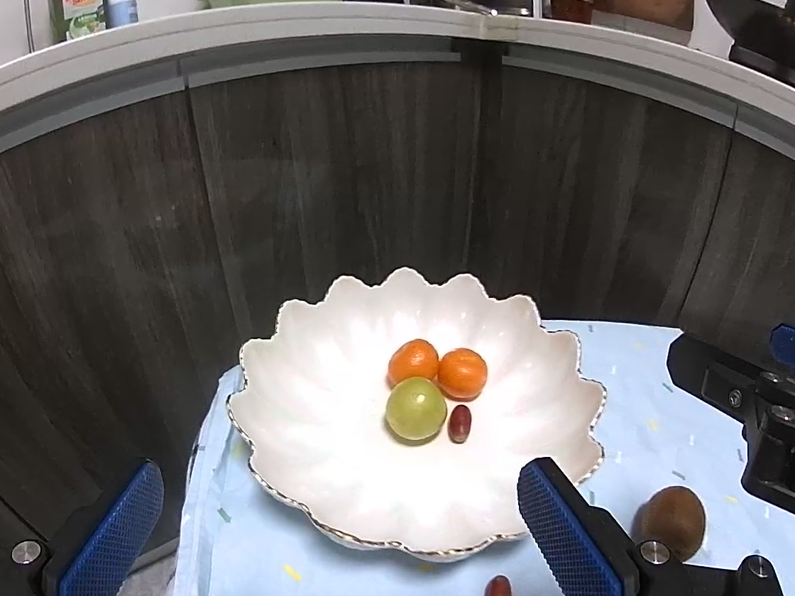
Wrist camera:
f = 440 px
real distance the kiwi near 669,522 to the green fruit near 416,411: 21.3 cm
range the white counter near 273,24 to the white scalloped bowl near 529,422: 43.8 cm
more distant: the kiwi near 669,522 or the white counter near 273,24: the white counter
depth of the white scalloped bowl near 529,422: 34.0 cm
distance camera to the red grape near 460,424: 33.4 cm
